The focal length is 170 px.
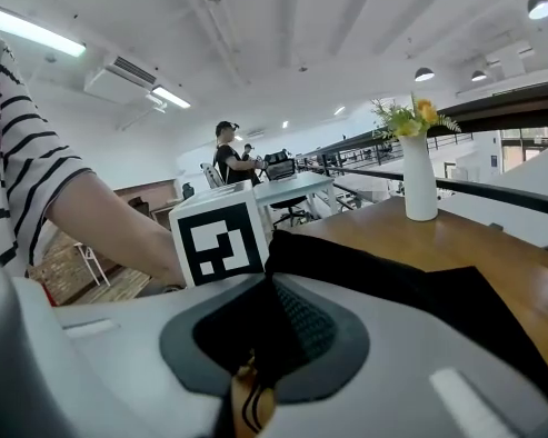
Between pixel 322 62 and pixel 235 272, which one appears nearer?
pixel 235 272

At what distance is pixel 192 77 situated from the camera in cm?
279.1

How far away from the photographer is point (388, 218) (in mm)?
479

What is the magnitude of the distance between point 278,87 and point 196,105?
2.34m

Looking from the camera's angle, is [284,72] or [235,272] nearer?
[235,272]

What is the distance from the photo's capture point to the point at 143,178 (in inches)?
142.05

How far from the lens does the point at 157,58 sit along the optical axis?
1865 millimetres

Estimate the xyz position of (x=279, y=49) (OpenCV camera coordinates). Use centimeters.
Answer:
(14.5, -363.3, 256.8)

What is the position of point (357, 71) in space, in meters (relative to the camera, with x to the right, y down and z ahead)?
(2.247, -3.759, 3.149)

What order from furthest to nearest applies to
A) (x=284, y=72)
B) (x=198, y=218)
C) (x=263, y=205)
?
1. (x=284, y=72)
2. (x=263, y=205)
3. (x=198, y=218)

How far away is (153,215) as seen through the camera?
153.33 inches

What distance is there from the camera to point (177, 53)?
1974 millimetres

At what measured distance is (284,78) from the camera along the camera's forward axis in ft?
11.14

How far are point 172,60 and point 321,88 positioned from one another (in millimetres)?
3582

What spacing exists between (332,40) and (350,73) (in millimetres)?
1082

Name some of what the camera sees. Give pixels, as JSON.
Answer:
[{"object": "person", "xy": [228, 150]}, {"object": "ceiling air conditioner", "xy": [122, 80]}]

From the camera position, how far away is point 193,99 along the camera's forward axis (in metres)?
3.64

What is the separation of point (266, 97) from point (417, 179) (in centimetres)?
458.0
